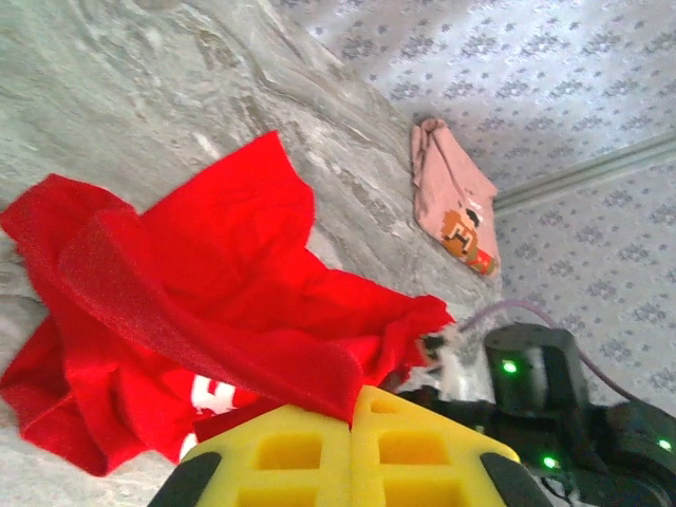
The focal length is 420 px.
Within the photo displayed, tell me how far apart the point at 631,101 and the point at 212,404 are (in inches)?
30.95

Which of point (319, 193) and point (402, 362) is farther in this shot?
point (319, 193)

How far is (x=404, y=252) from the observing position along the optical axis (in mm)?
610

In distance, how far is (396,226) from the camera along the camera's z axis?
61.6 centimetres

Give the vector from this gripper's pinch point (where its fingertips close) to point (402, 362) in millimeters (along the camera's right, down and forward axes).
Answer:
(65, 85, 365)

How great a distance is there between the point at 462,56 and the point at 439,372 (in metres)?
0.459

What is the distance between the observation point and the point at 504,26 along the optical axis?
1.843 ft

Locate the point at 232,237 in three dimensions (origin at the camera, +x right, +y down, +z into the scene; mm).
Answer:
(-103, -16, 389)

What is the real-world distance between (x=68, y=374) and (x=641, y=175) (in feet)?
3.136

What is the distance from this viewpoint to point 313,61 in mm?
565

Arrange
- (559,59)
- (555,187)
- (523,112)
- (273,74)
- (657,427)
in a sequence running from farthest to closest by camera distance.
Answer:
(555,187), (523,112), (559,59), (273,74), (657,427)

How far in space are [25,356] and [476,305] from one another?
65.8 centimetres

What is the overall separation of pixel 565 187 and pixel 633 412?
675mm

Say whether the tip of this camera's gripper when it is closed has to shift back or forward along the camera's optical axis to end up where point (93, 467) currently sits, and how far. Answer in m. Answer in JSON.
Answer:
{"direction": "forward", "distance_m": 0.169}

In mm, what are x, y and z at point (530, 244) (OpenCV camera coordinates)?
(417, -21, 917)

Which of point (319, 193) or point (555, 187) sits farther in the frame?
point (555, 187)

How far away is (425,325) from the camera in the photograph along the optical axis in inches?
19.72

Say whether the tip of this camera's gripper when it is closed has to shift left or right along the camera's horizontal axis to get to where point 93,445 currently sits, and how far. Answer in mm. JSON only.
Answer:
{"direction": "left", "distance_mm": 162}

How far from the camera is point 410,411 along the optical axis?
0.077 metres

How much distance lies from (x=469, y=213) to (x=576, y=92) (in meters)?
0.258

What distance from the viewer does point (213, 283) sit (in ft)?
1.179

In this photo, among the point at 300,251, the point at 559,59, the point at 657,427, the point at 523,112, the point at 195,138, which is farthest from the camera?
the point at 523,112

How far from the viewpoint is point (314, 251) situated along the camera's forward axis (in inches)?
18.66

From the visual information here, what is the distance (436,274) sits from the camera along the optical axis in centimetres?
66.6

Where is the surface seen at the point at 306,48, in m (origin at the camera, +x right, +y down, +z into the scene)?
(-0.050, -0.282, 0.563)

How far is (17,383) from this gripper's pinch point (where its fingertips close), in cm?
25.4

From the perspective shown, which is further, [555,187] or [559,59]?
[555,187]
